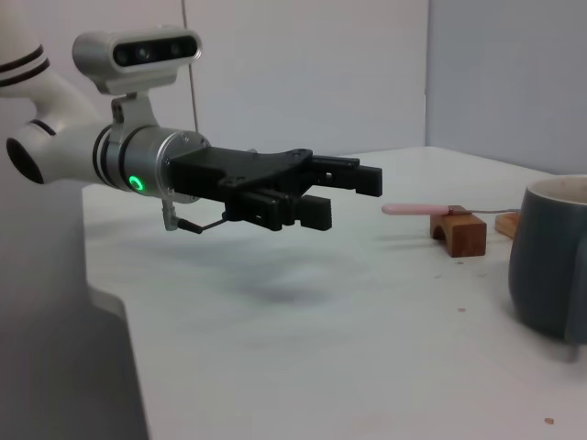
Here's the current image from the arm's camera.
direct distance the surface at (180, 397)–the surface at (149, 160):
18.6 cm
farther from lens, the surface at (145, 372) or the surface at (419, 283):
The surface at (419, 283)
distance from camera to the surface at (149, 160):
41.5 cm
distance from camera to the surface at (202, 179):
39.9 cm
